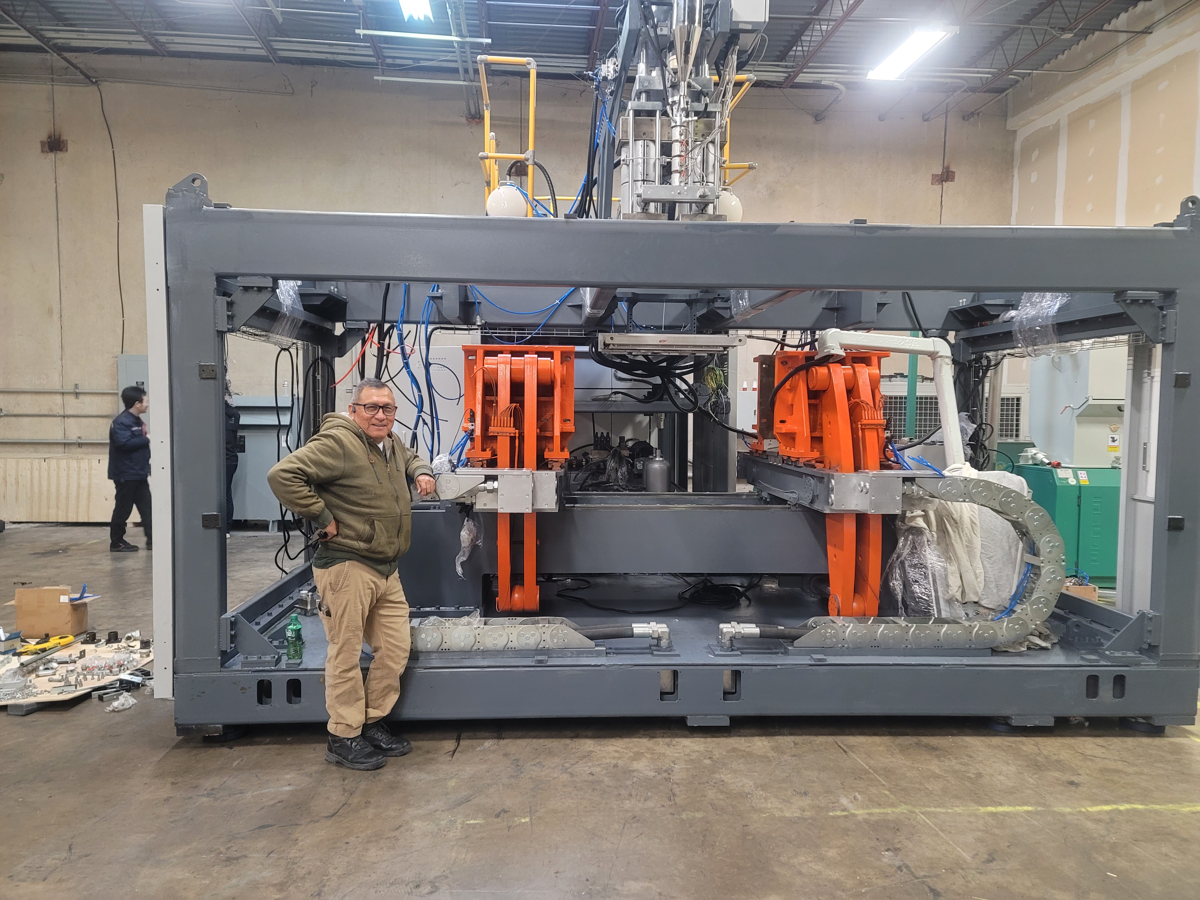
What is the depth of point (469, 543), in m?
4.452
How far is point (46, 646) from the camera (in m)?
5.171
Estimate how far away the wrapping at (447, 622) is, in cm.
425.8
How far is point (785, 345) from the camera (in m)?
5.181
